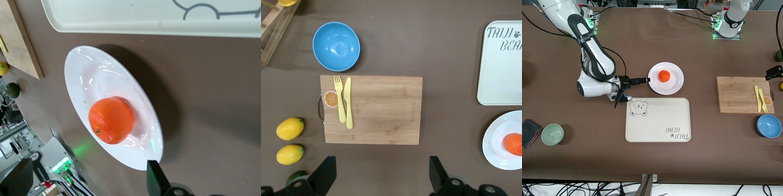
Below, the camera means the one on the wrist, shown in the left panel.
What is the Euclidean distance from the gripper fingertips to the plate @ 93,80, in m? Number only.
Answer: 0.198
